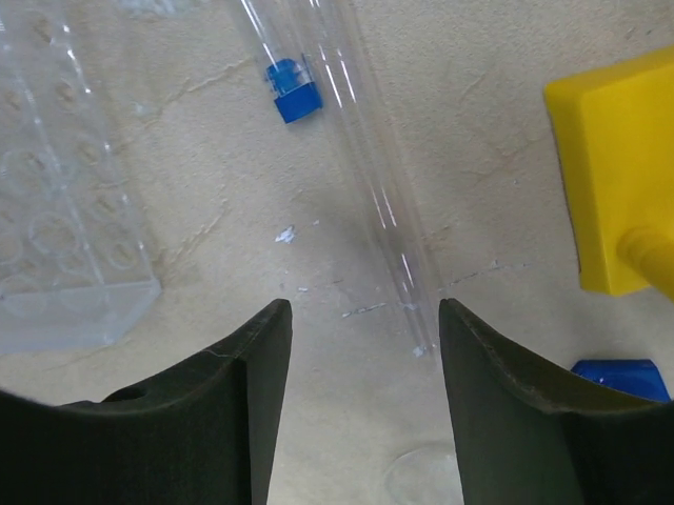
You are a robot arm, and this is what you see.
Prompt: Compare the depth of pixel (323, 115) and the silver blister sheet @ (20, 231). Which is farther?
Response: The silver blister sheet @ (20, 231).

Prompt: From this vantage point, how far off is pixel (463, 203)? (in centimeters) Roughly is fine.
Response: 16 cm.

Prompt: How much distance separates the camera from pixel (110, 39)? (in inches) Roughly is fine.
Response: 6 in.

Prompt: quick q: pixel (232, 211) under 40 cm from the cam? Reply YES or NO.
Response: YES.

